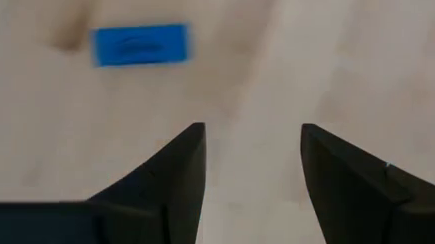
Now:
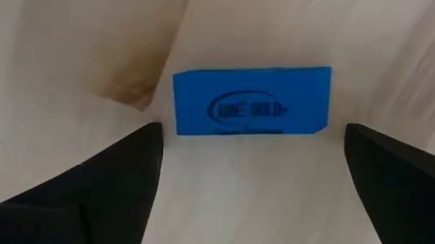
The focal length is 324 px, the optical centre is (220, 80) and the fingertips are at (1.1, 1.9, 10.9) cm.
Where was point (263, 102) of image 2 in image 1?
[148, 43]
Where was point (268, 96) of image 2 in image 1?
[150, 40]
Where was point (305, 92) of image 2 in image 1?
[171, 38]
